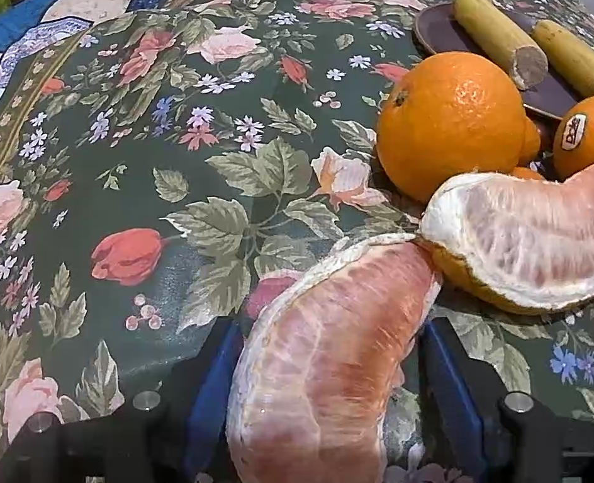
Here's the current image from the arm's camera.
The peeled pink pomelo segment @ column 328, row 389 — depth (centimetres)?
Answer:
Along the camera's viewing axis, the peeled pink pomelo segment @ column 328, row 389 is 9.3cm out.
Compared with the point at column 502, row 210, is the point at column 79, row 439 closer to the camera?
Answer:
yes
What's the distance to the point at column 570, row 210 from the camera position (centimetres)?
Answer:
In camera coordinates, the point at column 570, row 210 has a depth of 11.9cm.
